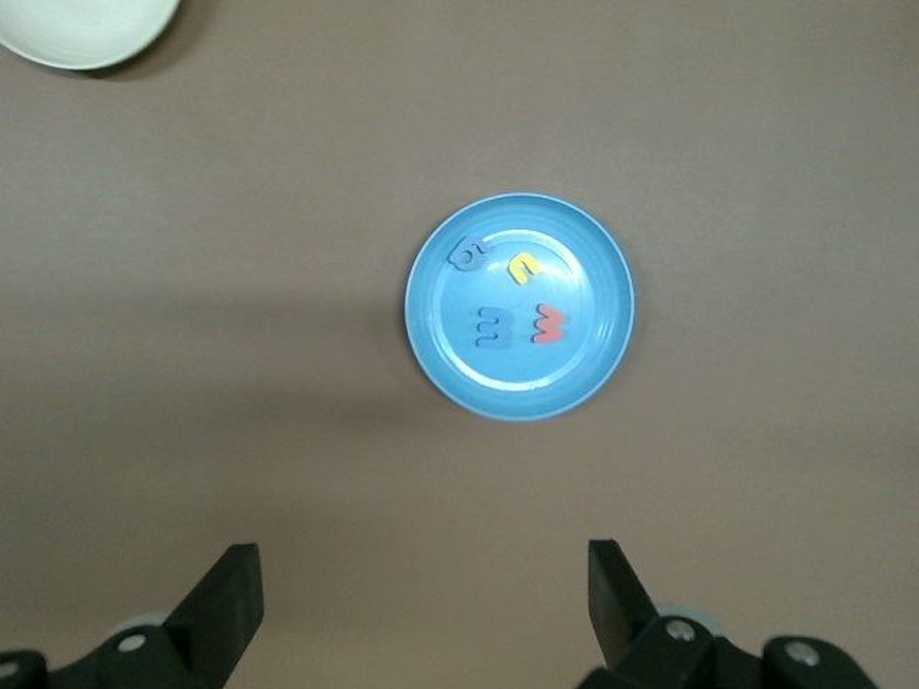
To aim at the blue plate at (521, 294), where should the TCP go, across and up or down?
Right by 6.7 cm; up by 6.7 cm.

Along the gripper's pointing direction, would the blue plate at (521, 294) lie beyond a 60 cm advance? Reply YES or NO.
NO.

